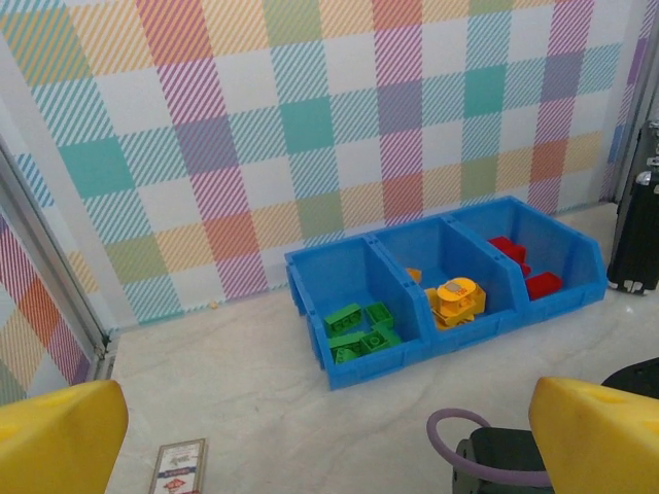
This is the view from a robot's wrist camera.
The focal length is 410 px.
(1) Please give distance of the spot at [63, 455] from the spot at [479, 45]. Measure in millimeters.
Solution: 832
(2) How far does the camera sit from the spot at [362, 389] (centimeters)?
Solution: 57.7
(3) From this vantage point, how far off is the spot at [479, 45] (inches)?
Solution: 28.5
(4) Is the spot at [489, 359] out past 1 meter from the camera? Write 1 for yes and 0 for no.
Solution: 0
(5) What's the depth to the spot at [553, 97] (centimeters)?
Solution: 81.7
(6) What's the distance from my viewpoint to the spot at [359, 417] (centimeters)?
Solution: 53.8
